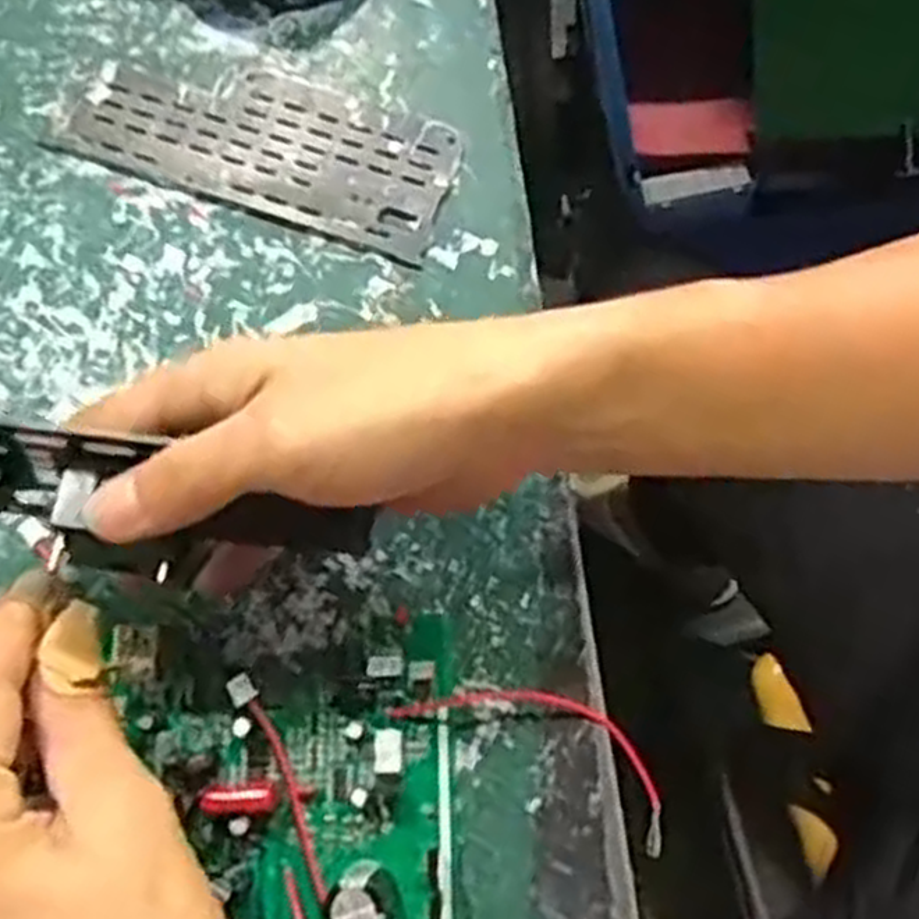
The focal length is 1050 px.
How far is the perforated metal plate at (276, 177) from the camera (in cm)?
40.2
